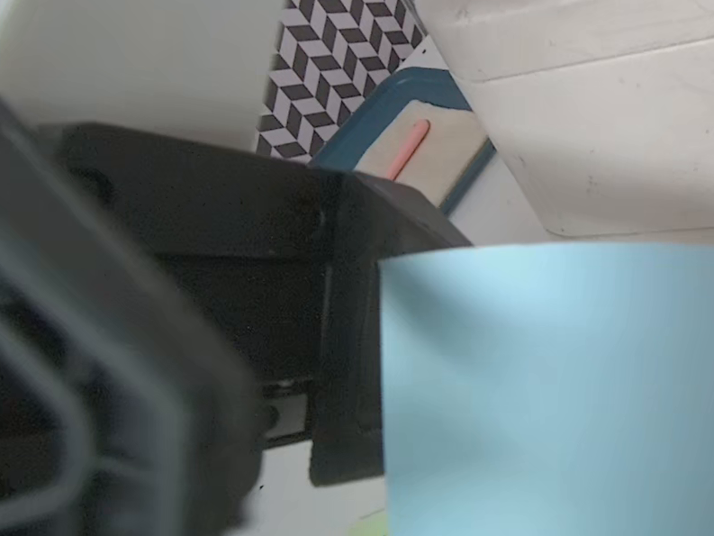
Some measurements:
The direct distance between the point at (415, 396) and the light blue sticky note at pixel (599, 412) works out to 2.4 cm.
In this photo, of the light blue sticky note at pixel (599, 412) and the point at (101, 0), the more distant one is the point at (101, 0).
The z-distance from the camera to the point at (672, 518) is 6.1 cm.
The direct distance between the point at (394, 272) and the point at (624, 397) works out to 3.3 cm.
The z-distance from the camera to the point at (394, 272) is 8.1 cm.
